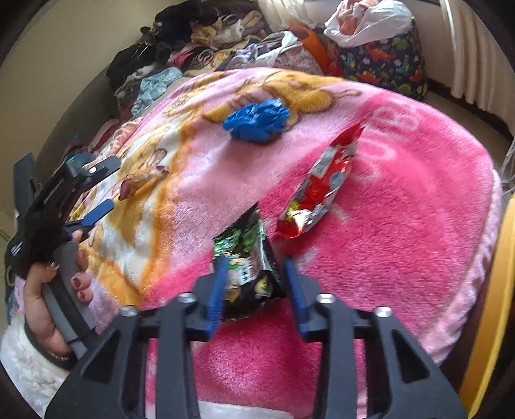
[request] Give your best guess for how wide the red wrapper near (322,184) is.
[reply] About 2.5 cm
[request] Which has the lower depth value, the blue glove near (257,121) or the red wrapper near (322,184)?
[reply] The red wrapper
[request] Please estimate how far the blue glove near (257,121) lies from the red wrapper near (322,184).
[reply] About 10.5 cm
